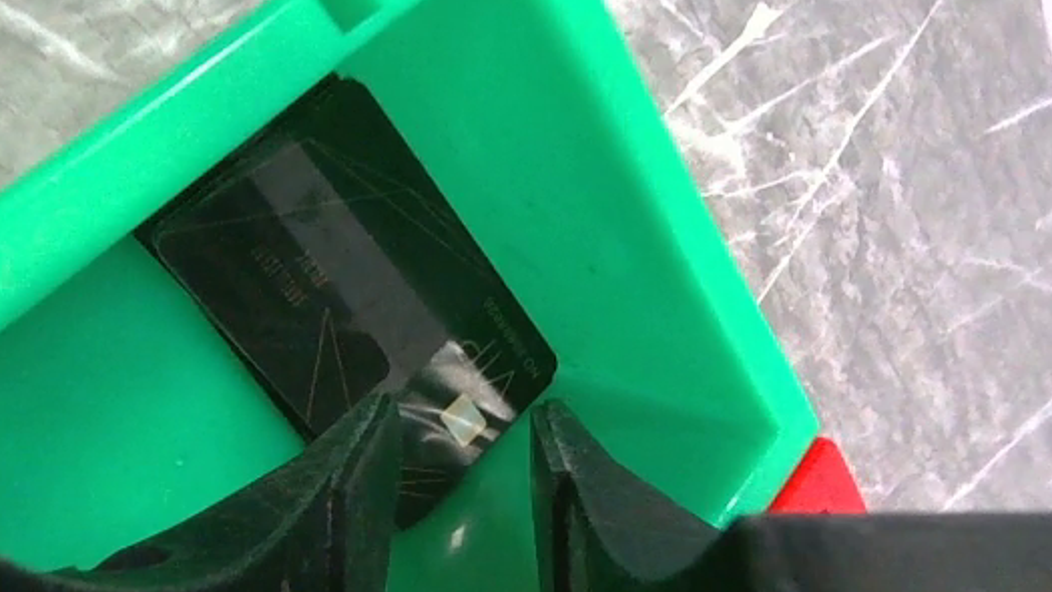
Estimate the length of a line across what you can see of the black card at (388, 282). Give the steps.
Real size ≈ 5.6 cm
Opposite edges: (263, 387), (461, 223)
Size in pixels = sqrt((461 - 263)^2 + (387 - 223)^2) = 257 px
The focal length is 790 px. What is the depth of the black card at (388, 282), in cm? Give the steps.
Distance = focal length * real size / size in pixels = 790 * 5.6 / 257 = 17.2 cm
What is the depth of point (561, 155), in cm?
13.4
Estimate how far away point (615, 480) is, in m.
0.10
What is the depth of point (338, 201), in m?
0.17
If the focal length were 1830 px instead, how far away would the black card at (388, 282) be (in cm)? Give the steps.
Distance = focal length * real size / size in pixels = 1830 * 5.6 / 257 = 39.9 cm
